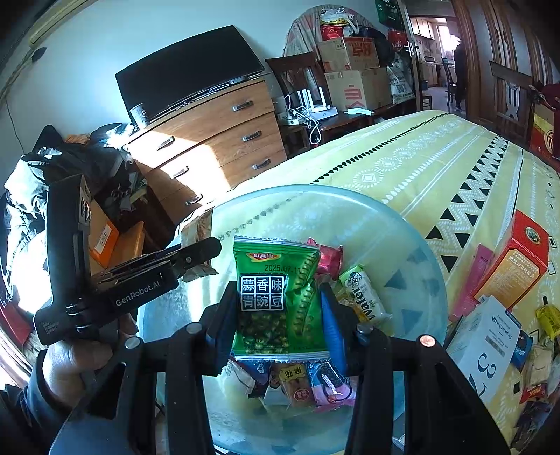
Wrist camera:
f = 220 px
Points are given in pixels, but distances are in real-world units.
Q1. how far is it the point at column 267, row 347 to the point at column 413, row 309
A1. About 259 mm.

Q2. Which has the larger distance to the camera, the point at column 334, row 189 or the point at column 250, row 122?
A2. The point at column 250, row 122.

Q3. What depth would a depth sensor at the camera report for the point at column 413, row 309?
A3. About 253 mm.

Q4. Please estimate how far the point at column 361, row 85 lies from the point at column 334, row 189.
A4. About 1317 mm.

Q5. Which sits further from the lens, the point at column 120, row 331 or the point at column 267, row 347?
A5. The point at column 120, row 331.

Q6. How far into the scene is the point at column 361, row 85, counting from the camera?
A6. About 1118 mm.

Q7. distance camera the point at column 248, row 343
A7. About 99 mm.

